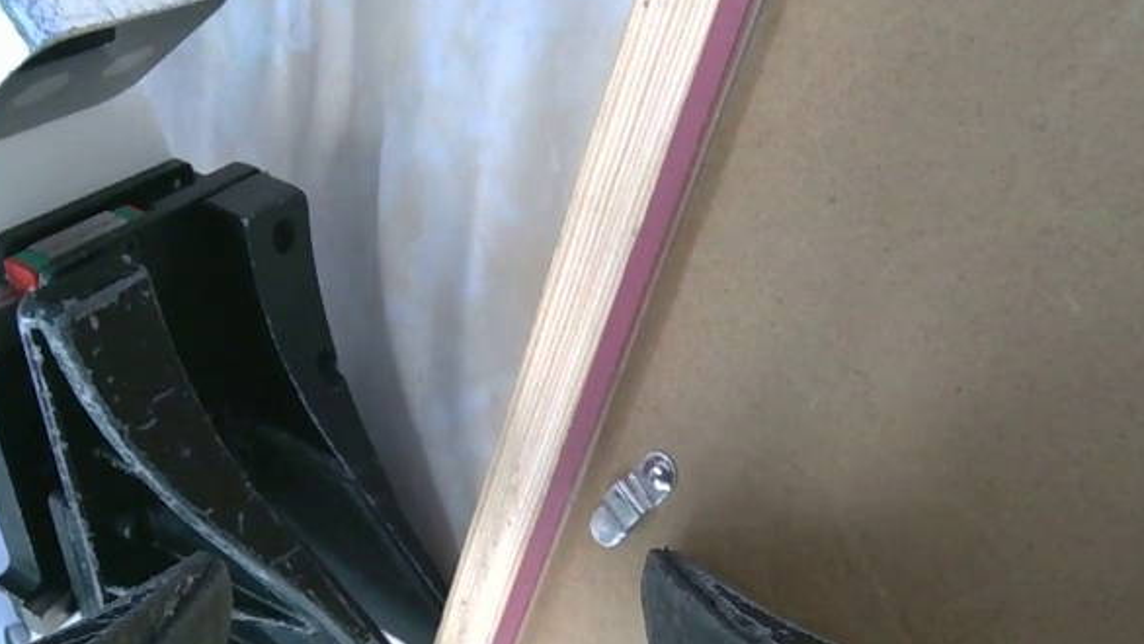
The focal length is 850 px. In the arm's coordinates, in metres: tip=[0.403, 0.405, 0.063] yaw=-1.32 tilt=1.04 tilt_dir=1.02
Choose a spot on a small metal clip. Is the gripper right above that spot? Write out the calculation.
Small metal clip: at (639, 492)
Spot straight below the gripper: (538, 539)
Error right in the picture ≈ 0.018 m
Error up in the picture ≈ 0.012 m
Picture right, in the arm's axes = (cos(yaw), sin(yaw)) = (cos(-1.32), sin(-1.32)) = (0.248, -0.969)
Picture up, in the arm's axes = (-sin(yaw), cos(yaw)) = (0.969, 0.248)
Move = error right · picture right + error up · picture up = 0.018 · (0.248, -0.969) + 0.012 · (0.969, 0.248) = (0.016, -0.014) m
Goal = tip + move = (0.403, 0.405) + (0.016, -0.014) = (0.419, 0.391) m
Length of the move = √(0.016² + (-0.014)²) = 0.021 m
Lined up (within 0.02 m)? 0.021 ≥ 0.02, so no
